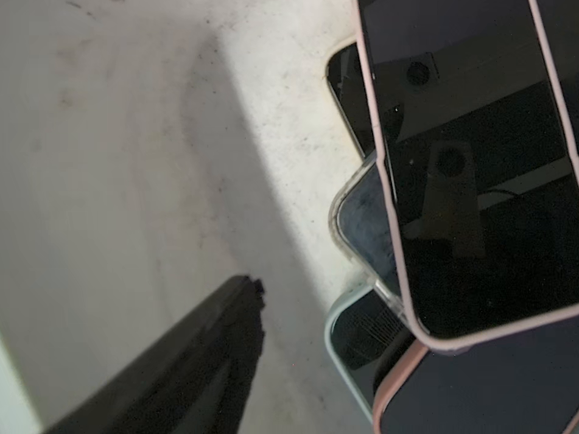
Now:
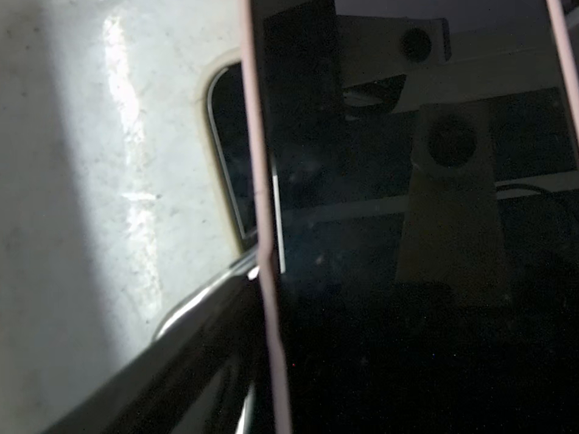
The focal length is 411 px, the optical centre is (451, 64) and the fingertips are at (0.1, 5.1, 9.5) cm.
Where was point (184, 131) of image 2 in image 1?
[314, 94]
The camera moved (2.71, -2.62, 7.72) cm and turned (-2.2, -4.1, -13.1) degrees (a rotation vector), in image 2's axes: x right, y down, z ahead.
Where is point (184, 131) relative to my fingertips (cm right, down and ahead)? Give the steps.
Match in image 1: (314, 94)
Lens distortion: small
Without the rotation = (314, 94) rotated by (2.2, 4.1, 13.1) degrees = (344, 50)
Parallax in x = 344 - 184 = 160 px
Pixels from centre = 344 - 451 = -107 px
Depth = (focal length * move right - pixels from centre * move ahead) / parallax = (411 * 2.71 - (-107) * 7.72) / 160 = (1113.81 - (-826.04)) / 160 = 1939.85 / 160 = 12.1 cm
Right of the camera ~ -7.9 cm
Down from the camera ~ 1.8 cm
From the fingertips = (right, down, depth) - fingertips = (-7.9, 1.8, 12.1) - (0.1, 5.1, 9.5) = (-8.0, -3.3, 2.6) cm
Between the fingers? no
